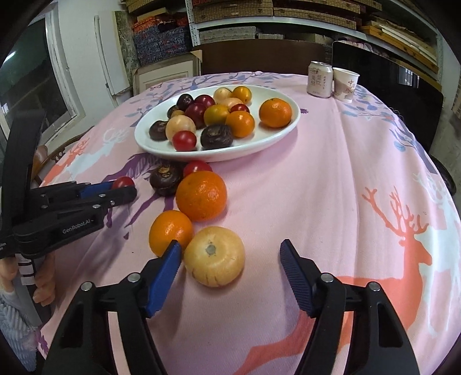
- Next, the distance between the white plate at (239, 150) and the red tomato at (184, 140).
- About 0.072 m.
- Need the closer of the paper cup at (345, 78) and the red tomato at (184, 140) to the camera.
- The red tomato.
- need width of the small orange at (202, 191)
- About 0.043 m.
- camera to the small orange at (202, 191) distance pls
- About 0.138 m.
